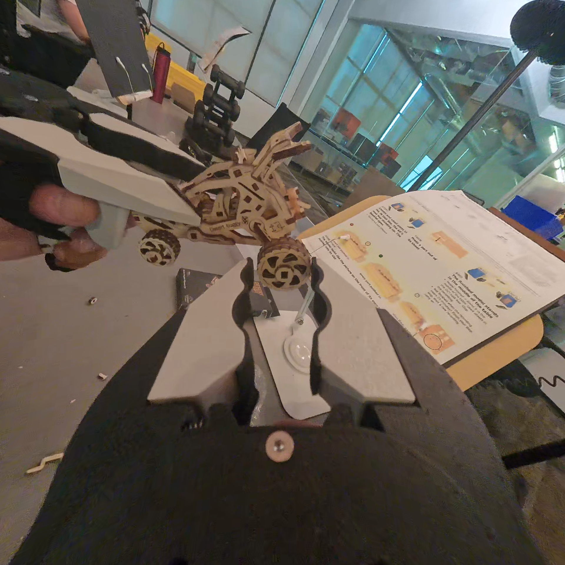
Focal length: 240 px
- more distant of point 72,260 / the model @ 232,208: point 72,260
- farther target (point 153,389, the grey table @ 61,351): the grey table @ 61,351
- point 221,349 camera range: 3.0 inches
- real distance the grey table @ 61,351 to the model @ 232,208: 12.1 inches
